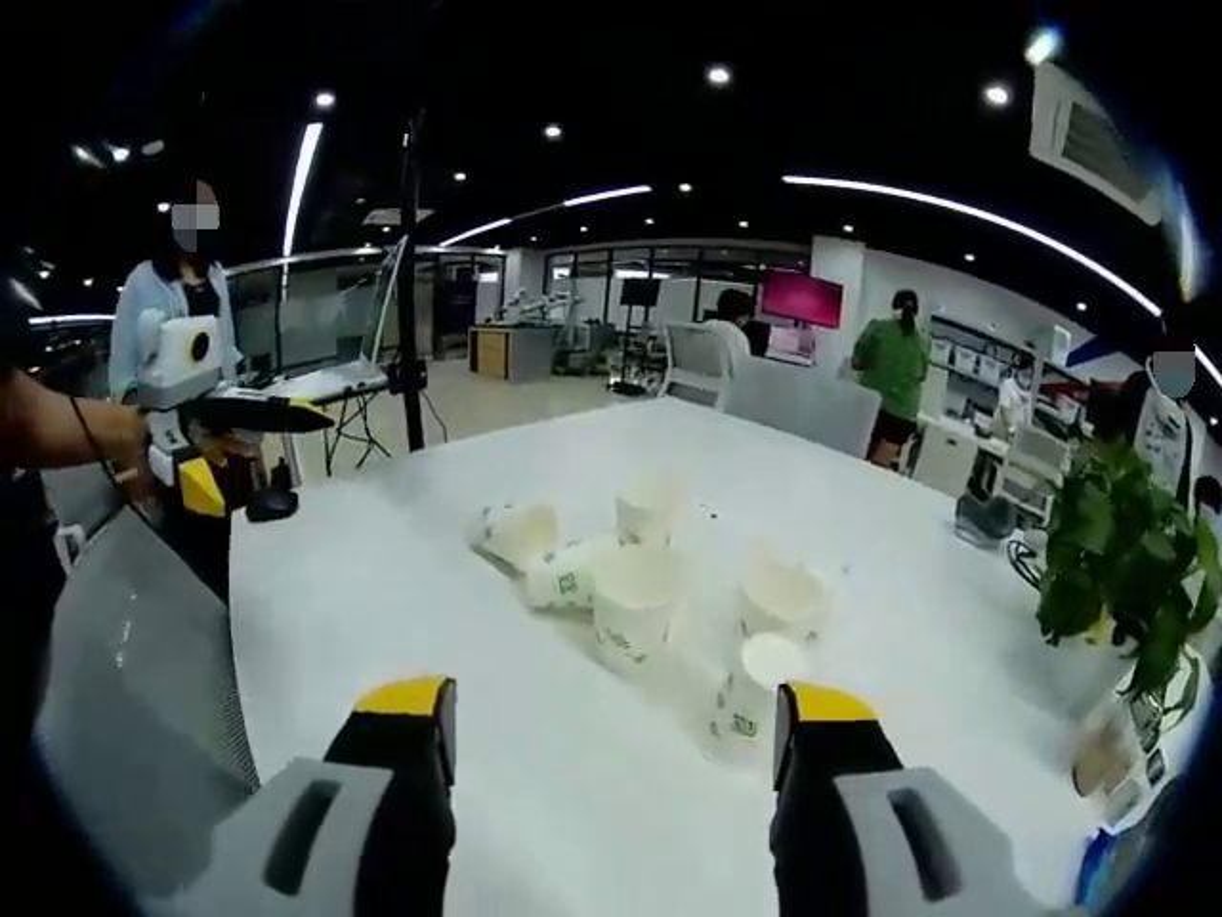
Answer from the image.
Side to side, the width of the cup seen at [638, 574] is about 0.057 m.
